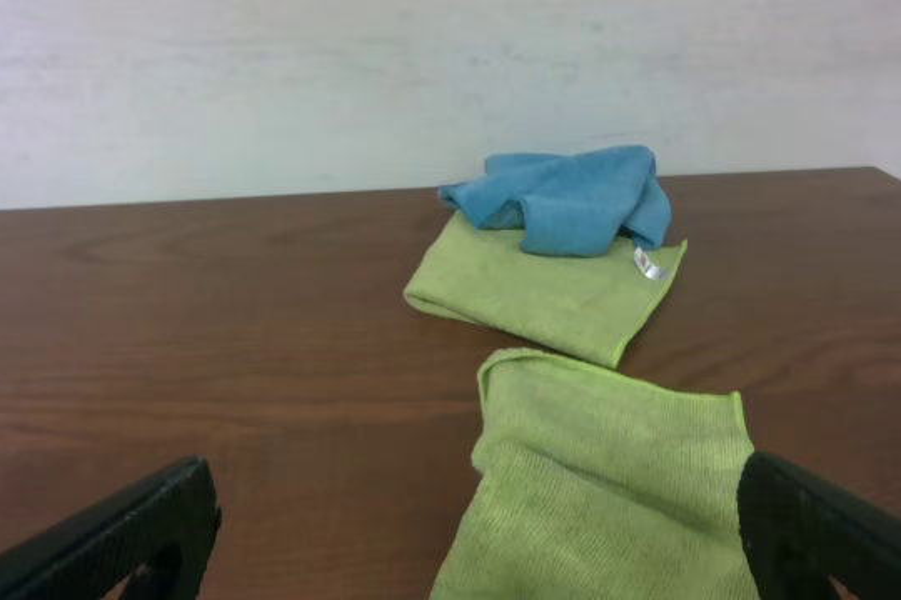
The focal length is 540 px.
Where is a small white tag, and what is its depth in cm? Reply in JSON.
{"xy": [653, 272], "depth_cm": 44.1}
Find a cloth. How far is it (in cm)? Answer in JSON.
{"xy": [571, 199], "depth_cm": 45.9}
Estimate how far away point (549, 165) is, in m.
0.519
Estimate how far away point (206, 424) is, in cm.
32.6
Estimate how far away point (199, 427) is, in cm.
32.4
